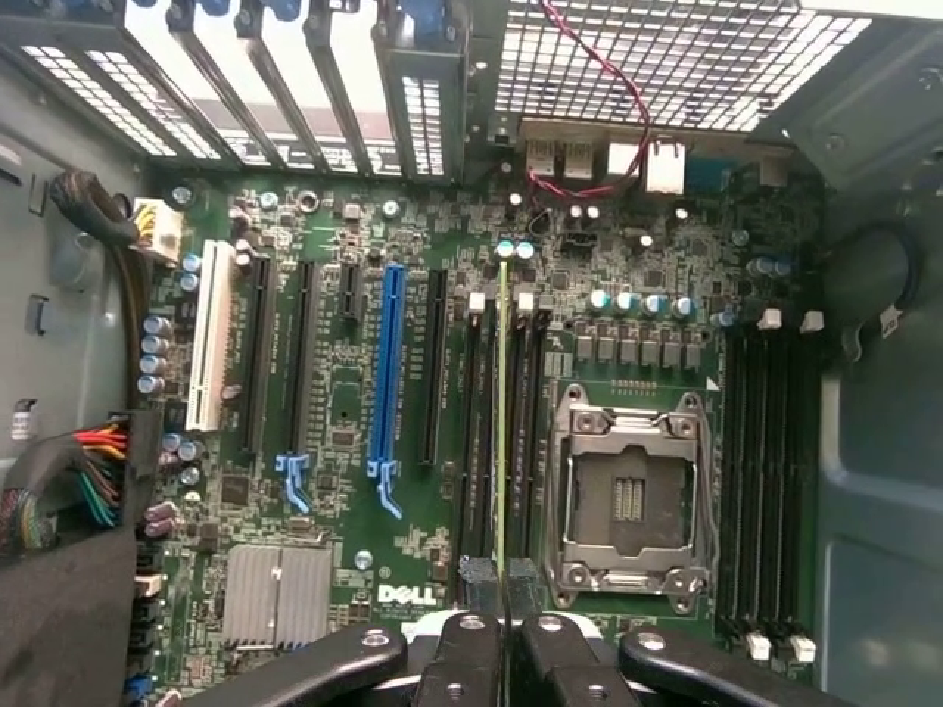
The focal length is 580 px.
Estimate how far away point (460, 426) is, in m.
0.271
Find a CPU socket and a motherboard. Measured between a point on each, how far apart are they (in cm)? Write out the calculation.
CPU socket: pixel (629, 523), depth ≈ 26.8 cm
Motherboard: pixel (407, 382), depth ≈ 27.3 cm
Offset across the image ≈ 12.2 cm
Depth offset = 27.3 − 26.8 = 0.5 cm
Total distance = √(offset across the image² + depth offset²) = √(12.2² + 0.5²) = 12.2 cm
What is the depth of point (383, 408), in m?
0.265
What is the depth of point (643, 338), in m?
0.277
